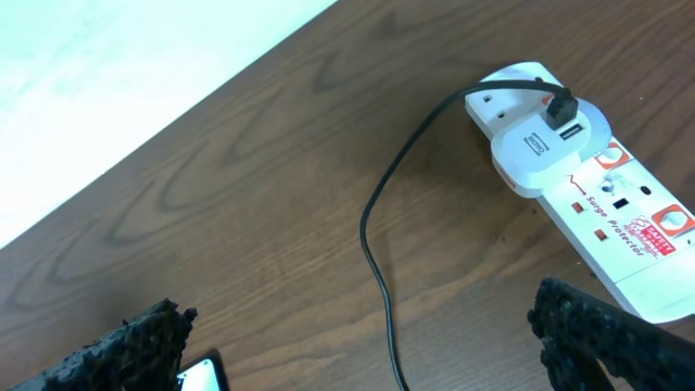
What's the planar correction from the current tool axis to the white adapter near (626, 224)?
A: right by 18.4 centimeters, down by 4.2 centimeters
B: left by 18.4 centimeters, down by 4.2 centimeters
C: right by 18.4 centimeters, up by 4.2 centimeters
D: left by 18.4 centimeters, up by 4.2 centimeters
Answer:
A
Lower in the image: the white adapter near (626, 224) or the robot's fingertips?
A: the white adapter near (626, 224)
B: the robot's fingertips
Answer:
B
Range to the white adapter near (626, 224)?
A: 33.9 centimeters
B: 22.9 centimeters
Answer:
B
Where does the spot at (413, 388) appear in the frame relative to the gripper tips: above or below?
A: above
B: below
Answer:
B
